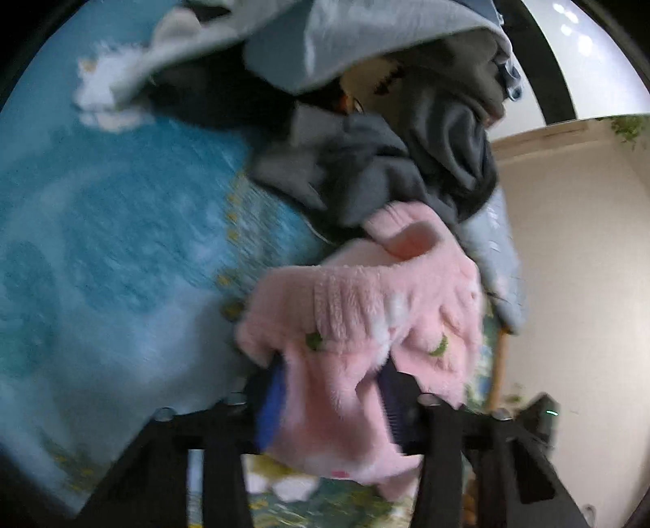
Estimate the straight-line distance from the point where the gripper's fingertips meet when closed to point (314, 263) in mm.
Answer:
128

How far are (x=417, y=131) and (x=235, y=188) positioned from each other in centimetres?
17.7

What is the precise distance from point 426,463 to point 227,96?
0.277 meters

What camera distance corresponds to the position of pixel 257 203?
0.211 meters

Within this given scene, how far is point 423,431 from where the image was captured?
0.066m

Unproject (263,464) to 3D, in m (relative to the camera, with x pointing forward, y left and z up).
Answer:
(0.180, 0.060, -0.170)

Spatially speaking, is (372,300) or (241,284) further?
(241,284)

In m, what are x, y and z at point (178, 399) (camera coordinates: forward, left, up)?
(0.148, 0.112, -0.089)

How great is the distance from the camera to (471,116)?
173mm

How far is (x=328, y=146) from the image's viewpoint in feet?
0.652

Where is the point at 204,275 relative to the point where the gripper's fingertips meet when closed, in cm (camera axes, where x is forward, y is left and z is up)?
(4.5, 9.5, 3.9)

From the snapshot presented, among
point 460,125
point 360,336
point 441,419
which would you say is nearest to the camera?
point 441,419

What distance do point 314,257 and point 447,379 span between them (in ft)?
0.549

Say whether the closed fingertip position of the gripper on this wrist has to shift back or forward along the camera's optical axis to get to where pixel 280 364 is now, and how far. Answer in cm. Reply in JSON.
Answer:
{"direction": "back", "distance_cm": 2.8}

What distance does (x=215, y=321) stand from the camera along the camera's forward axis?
0.178m

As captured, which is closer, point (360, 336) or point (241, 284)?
point (360, 336)

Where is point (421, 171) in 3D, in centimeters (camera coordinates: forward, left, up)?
(23.0, -9.8, 11.5)

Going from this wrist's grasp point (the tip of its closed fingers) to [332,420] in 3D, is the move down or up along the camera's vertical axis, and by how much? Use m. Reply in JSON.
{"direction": "down", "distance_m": 0.028}

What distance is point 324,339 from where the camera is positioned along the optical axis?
3.99 inches

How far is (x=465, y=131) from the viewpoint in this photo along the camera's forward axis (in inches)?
7.22

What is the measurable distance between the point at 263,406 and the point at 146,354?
12.6 centimetres

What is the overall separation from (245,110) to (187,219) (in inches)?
4.86

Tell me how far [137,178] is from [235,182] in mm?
89

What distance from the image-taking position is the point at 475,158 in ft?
0.662

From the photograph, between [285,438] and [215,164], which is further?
[215,164]

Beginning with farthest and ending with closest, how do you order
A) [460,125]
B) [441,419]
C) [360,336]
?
[460,125]
[360,336]
[441,419]

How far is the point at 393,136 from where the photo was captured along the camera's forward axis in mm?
200
